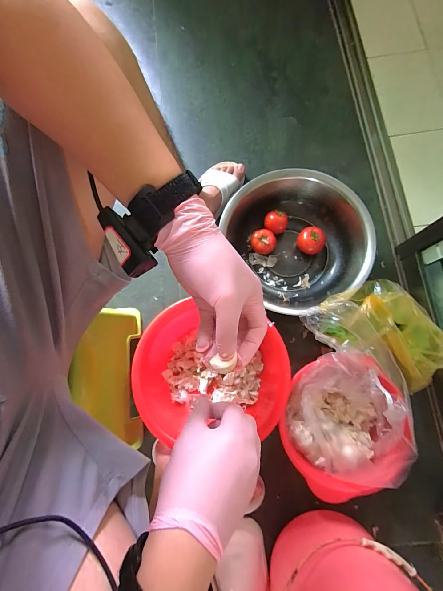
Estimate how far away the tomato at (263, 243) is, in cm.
76.1
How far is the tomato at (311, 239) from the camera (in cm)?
75.0
